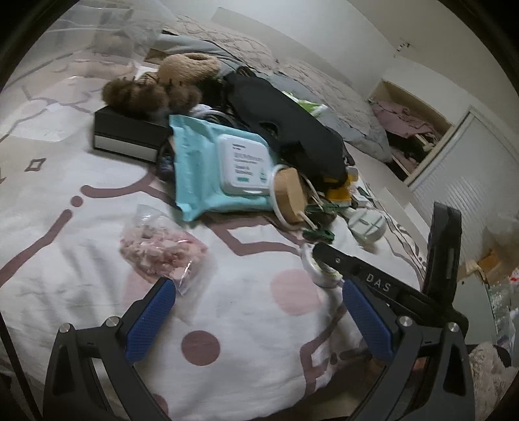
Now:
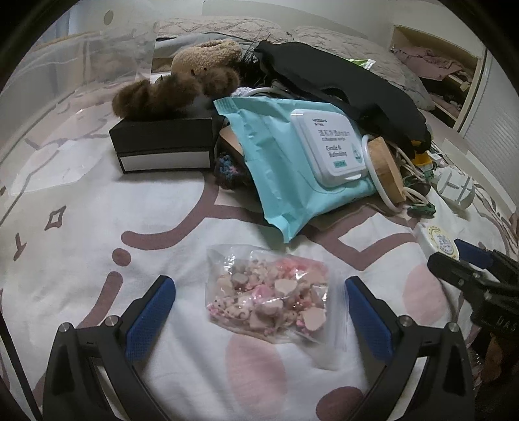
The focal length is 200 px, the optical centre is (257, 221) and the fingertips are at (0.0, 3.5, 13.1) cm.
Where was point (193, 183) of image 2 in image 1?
[140, 169]
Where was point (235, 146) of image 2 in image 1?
[174, 150]
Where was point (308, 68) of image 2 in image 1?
[257, 103]
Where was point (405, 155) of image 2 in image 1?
[313, 186]
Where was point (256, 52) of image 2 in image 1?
[224, 79]
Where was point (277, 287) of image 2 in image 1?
[164, 242]
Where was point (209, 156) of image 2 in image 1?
[156, 154]
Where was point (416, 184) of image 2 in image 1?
[318, 212]
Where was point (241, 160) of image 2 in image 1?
[176, 161]
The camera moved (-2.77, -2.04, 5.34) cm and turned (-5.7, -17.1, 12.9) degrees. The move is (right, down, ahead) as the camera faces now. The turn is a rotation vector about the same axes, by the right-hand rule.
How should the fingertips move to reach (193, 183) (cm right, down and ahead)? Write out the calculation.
In image 1: (140, 169)
Lens distortion: too large to triangulate
Depth ~ 14.7 cm
Right of the camera ~ -5.0 cm
Down from the camera ~ -3.0 cm
Offset = (right, down, depth) - fingertips = (-5.0, -3.0, 14.7) - (0.0, 3.5, 13.1) = (-5.0, -6.5, 1.6) cm
Between the fingers? no
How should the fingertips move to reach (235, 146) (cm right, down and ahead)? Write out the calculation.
In image 1: (174, 150)
Lens distortion: too large to triangulate
Depth ~ 15.3 cm
Right of the camera ~ -1.8 cm
Down from the camera ~ -6.1 cm
Offset = (right, down, depth) - fingertips = (-1.8, -6.1, 15.3) - (0.0, 3.5, 13.1) = (-1.8, -9.6, 2.2) cm
Between the fingers? no
